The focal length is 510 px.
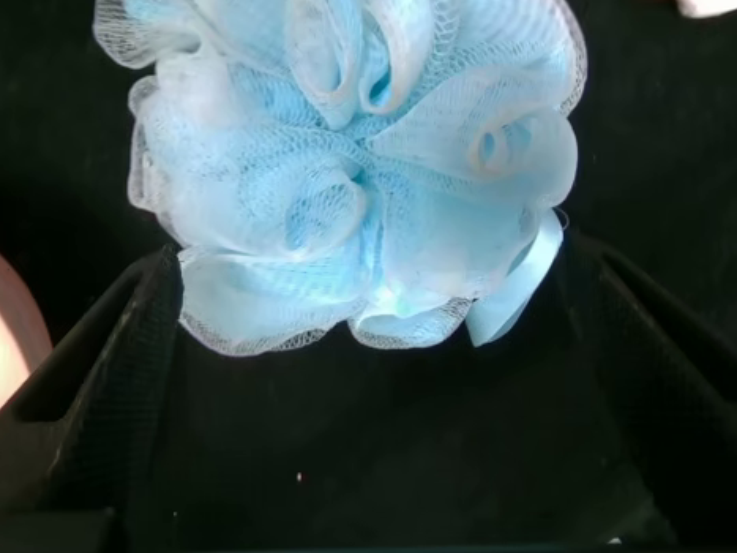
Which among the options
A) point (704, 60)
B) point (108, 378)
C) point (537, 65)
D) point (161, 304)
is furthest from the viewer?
point (704, 60)

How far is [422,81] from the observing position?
0.117 metres

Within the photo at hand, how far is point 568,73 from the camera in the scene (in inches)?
5.39

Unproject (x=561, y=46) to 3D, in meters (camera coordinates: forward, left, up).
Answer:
(0.134, -0.049, 0.059)

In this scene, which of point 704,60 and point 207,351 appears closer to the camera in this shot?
point 207,351

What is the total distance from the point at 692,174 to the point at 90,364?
0.901 feet

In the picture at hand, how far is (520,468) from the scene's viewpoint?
27.2 cm

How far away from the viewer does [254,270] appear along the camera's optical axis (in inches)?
5.38

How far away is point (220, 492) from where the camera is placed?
238mm

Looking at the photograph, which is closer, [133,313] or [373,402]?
[133,313]

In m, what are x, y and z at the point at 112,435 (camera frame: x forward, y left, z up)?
(0.080, 0.042, -0.026)

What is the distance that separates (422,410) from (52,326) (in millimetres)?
171

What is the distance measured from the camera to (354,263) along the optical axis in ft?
0.449

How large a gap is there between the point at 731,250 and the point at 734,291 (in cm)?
2.3

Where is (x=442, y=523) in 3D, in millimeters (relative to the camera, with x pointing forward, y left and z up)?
(270, -38, -129)

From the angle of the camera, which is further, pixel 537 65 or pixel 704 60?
pixel 704 60

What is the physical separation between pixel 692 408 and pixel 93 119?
0.676 ft

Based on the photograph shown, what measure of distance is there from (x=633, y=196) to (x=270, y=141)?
0.643 ft

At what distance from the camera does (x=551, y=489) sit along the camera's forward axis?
0.918 ft

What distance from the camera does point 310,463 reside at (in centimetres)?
24.4

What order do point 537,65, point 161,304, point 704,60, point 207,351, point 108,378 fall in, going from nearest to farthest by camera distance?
point 108,378, point 161,304, point 537,65, point 207,351, point 704,60

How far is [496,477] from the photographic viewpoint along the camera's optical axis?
0.886 feet

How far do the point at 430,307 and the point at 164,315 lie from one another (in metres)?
0.082
